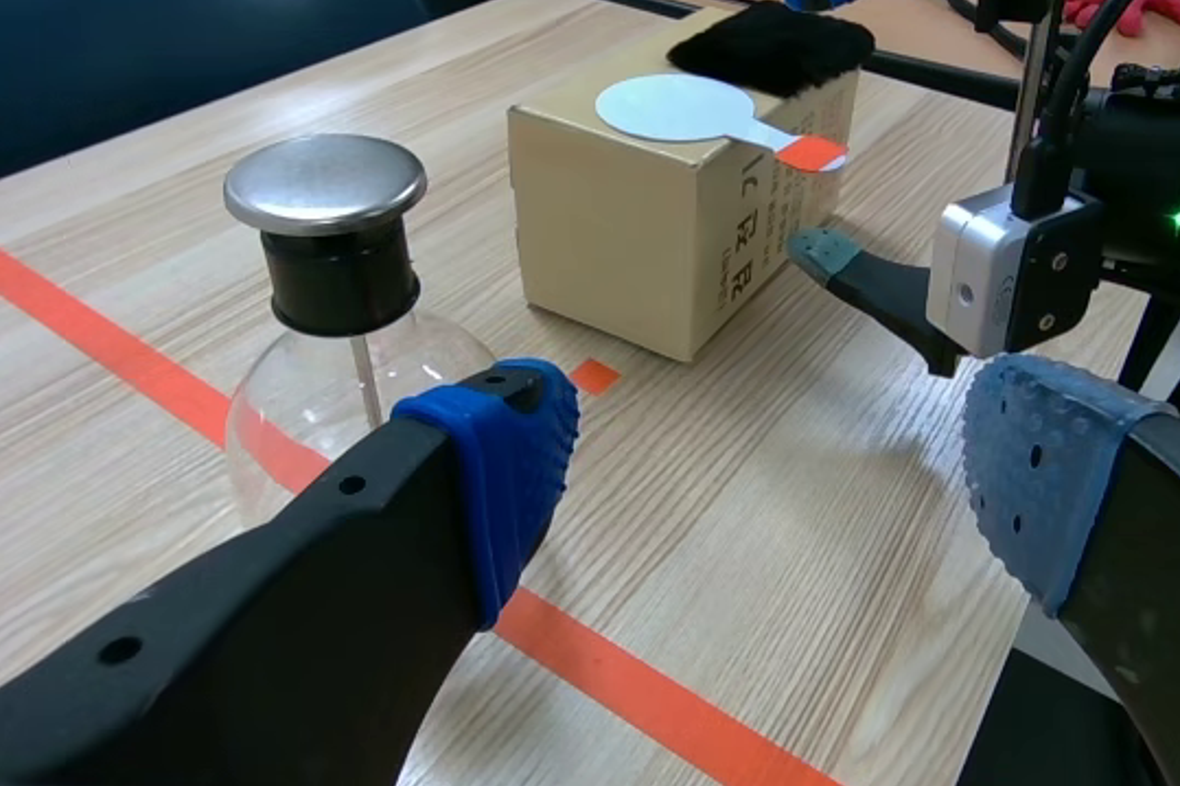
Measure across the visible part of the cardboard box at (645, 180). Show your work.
True span ~ 13.3 cm
Opposite edges: (566, 81), (743, 303)
Span in pixels = sqrt((743 - 566)**2 + (303 - 81)**2) = 284 px
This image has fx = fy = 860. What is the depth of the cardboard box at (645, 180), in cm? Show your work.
Distance from the camera = focal length * true span / span in pixels = 860 * 13.3 / 284 = 40.3 cm
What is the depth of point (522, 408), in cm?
11.7
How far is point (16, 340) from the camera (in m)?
0.393
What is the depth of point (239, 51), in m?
0.622
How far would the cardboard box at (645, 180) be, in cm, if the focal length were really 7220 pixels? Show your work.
Distance from the camera = focal length * true span / span in pixels = 7220 * 13.3 / 284 = 338.1 cm
